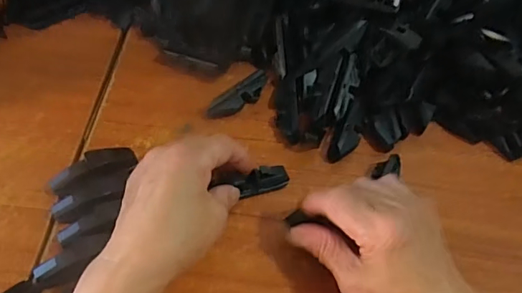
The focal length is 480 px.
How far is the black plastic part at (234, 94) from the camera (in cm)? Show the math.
Edge pixels: (206, 117), (268, 77)
Real size ≈ 7.1 cm
Apparent size = √((268 − 206)² + (117 − 77)²) = 74 px
Distance from the camera = focal length × real size ÷ apparent size = 480 × 7.1 ÷ 74 = 46.1 cm
